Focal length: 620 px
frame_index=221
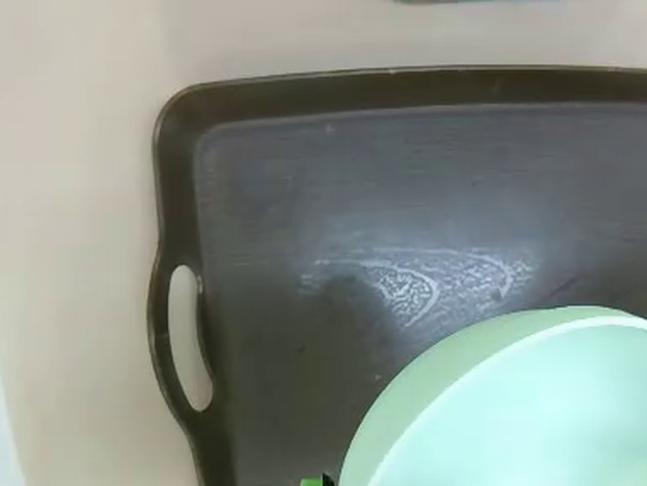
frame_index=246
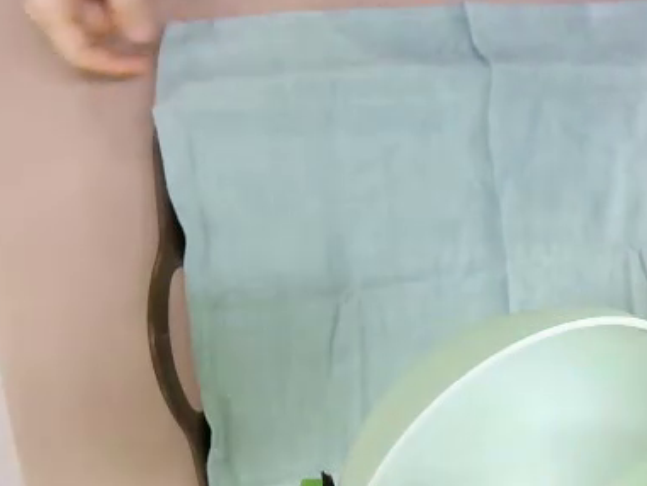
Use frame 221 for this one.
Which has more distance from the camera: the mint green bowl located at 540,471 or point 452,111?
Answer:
Point 452,111.
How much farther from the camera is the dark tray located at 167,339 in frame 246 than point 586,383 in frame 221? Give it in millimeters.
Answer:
192 mm.
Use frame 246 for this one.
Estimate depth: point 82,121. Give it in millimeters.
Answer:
368 mm.
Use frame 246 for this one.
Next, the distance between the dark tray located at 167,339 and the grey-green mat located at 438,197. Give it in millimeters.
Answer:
183 mm.
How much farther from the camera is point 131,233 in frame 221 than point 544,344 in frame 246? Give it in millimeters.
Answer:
228 mm.
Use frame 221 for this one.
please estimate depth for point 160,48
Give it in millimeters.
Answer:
374 mm.
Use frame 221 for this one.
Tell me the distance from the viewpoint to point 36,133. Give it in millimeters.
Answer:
365 mm.
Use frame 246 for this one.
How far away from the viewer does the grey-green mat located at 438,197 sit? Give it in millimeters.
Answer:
377 mm.
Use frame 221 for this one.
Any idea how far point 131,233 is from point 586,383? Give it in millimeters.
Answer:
292 mm.
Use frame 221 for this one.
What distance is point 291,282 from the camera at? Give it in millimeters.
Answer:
370 mm.
